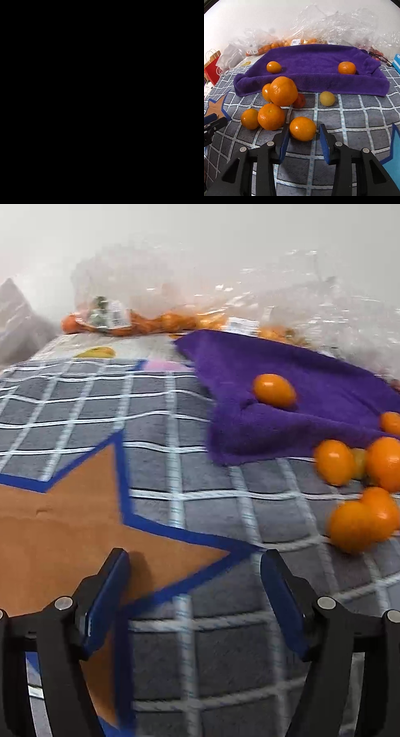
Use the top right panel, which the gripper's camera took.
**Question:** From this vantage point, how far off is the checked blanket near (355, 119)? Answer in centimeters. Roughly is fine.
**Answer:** 12

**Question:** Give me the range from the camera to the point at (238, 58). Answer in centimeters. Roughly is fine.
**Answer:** 47

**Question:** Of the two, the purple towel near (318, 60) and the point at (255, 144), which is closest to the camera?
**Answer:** point at (255, 144)

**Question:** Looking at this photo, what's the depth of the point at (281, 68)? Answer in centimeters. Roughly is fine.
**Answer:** 23

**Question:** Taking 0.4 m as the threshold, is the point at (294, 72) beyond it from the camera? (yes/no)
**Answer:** no

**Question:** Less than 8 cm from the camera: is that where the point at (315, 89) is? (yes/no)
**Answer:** no

